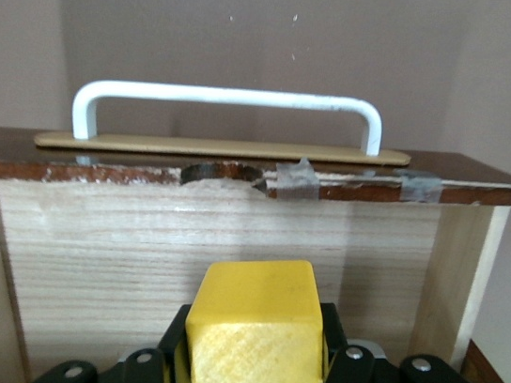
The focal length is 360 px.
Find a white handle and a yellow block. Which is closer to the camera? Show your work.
White handle: pixel (88, 95), depth ≈ 18.1 cm
Yellow block: pixel (254, 322), depth ≈ 12.1 cm
Compare the depths: 12.1 < 18.1
Closer to the camera: yellow block
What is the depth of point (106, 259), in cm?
24.1
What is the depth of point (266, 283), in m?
0.147
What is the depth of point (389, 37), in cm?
32.2
